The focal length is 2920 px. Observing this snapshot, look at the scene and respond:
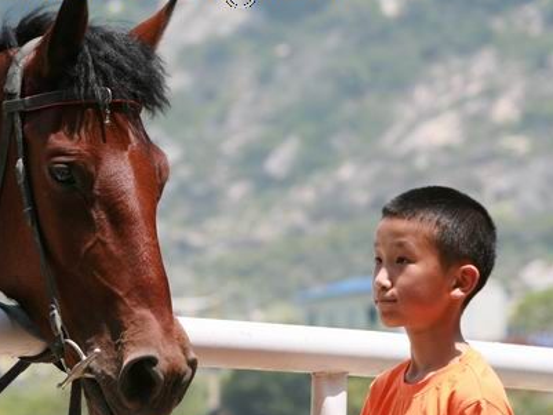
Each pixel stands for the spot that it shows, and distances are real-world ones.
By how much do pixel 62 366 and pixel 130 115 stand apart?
0.61 m

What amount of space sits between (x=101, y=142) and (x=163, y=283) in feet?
1.11

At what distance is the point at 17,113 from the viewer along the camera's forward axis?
18.9 feet

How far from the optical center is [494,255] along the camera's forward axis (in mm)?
4925

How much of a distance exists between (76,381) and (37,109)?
653mm

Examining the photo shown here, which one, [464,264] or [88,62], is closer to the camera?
[464,264]

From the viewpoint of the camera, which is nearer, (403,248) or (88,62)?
(403,248)

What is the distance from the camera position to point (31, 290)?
17.9 ft

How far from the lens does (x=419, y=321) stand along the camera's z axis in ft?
15.6

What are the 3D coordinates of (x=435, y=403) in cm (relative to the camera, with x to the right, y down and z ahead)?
(25, 31, 460)

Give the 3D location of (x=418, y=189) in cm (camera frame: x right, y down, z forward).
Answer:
(24, -3, 485)

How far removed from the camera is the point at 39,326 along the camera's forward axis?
207 inches

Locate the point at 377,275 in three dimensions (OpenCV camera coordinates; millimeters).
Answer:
(165, 111, 4784)

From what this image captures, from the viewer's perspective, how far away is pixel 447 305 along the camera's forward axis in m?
4.79

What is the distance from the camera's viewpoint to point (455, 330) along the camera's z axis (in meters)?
4.81

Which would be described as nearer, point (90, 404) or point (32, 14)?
point (90, 404)

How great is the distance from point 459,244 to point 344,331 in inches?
20.8

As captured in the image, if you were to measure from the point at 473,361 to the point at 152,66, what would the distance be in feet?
4.86

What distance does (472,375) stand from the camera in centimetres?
463

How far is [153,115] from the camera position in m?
6.10

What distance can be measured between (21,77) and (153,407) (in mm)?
998
